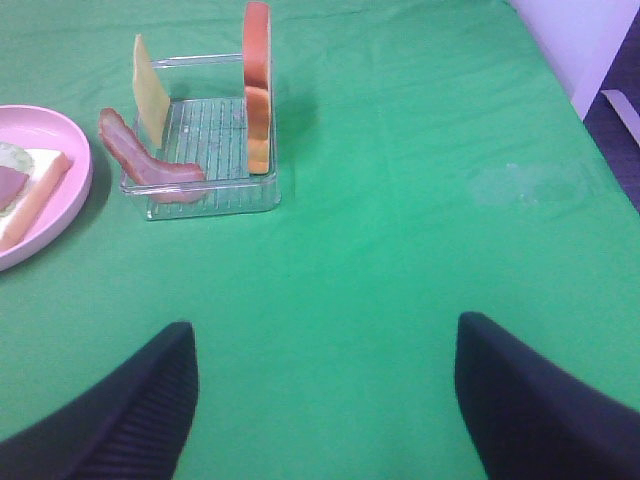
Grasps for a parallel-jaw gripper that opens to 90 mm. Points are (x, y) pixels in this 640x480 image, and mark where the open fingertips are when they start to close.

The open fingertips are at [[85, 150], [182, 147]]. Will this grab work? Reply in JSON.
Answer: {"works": true}

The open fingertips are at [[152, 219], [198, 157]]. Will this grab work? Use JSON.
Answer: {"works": true}

